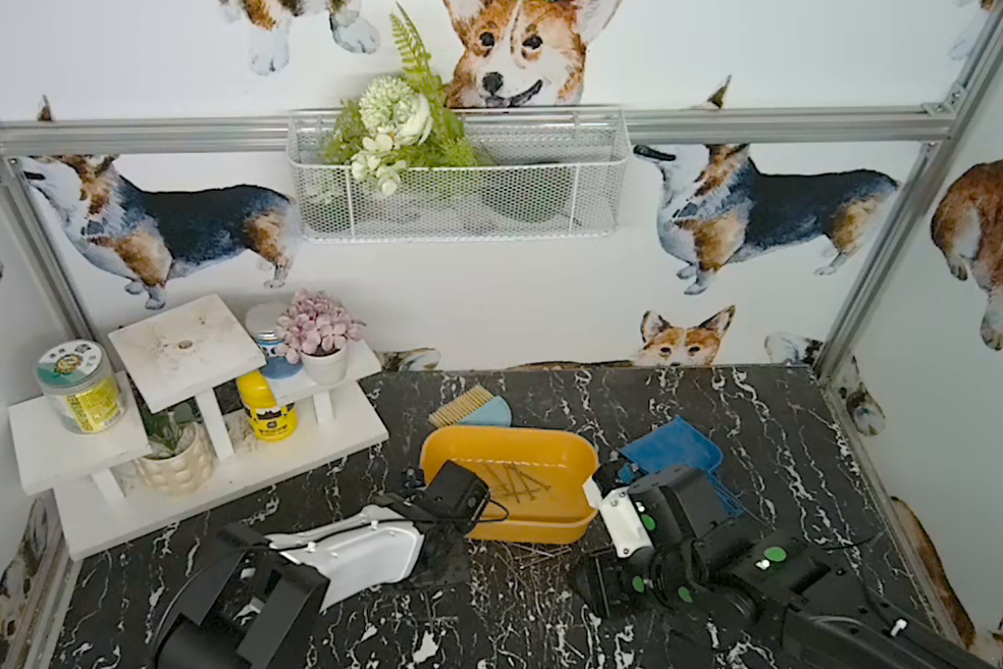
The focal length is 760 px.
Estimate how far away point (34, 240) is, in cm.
102.9
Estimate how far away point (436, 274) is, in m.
1.137
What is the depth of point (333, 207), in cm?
89.3
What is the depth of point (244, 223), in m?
1.063
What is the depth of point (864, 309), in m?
1.159
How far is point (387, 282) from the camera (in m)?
1.146
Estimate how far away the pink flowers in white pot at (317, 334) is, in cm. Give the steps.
Edges: (295, 365), (339, 303)
True size ≈ 9.5 cm
Apparent size = √((339 - 295)² + (365 - 303)²) = 76 px
Depth = focal length · true size / apparent size = 760 · 9.5 / 76 = 95.0 cm
